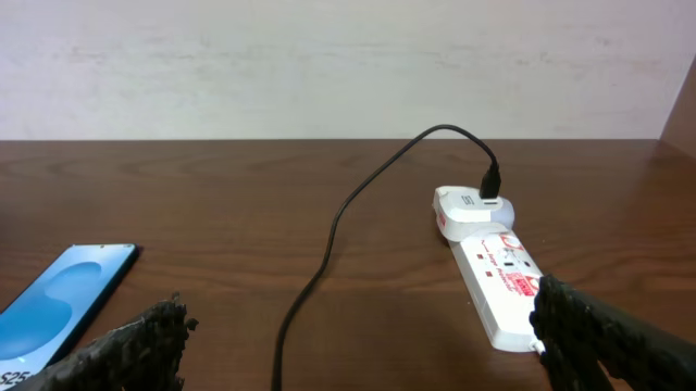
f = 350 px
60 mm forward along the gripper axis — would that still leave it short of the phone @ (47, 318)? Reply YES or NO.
YES.
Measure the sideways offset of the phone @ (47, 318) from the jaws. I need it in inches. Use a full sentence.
Measured left/right from the fingertips, the phone @ (47, 318) sits 9.6 in to the left.
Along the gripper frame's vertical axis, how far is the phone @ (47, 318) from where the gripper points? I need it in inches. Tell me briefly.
Move the gripper 5.5 in down.
